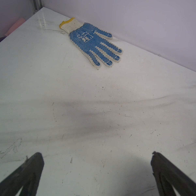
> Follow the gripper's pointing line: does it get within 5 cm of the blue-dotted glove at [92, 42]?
no
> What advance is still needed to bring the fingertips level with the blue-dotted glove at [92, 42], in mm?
337 mm
